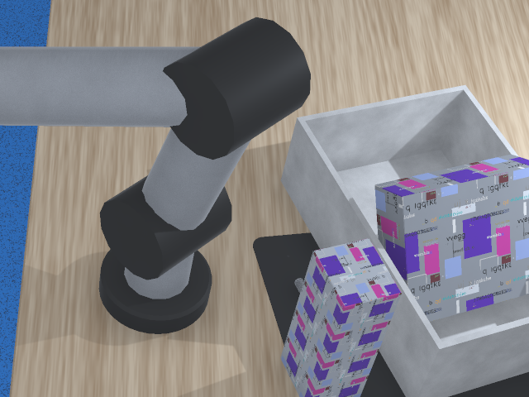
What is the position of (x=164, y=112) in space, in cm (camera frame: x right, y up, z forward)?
(-9.7, 8.3, 120.3)

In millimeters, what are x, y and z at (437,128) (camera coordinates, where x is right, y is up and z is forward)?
(243, 98, 1734)

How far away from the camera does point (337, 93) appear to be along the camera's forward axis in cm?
182.6

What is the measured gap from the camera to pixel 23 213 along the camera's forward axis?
2422 mm

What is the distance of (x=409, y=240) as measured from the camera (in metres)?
1.47

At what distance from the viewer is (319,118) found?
1.61 m

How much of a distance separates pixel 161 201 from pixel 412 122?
0.49 m

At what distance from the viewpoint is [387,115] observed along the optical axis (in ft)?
5.45

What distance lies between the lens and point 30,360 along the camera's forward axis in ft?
4.68

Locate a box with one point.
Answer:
[459, 234]

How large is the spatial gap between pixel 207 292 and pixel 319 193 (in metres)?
0.20

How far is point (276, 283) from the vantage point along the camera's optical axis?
5.126 ft

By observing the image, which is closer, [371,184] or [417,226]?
[417,226]

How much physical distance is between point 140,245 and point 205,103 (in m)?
0.27

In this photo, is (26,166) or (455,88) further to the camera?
(26,166)

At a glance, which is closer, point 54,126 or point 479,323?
point 479,323

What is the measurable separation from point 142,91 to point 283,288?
44.5 cm

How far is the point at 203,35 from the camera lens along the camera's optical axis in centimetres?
186.3
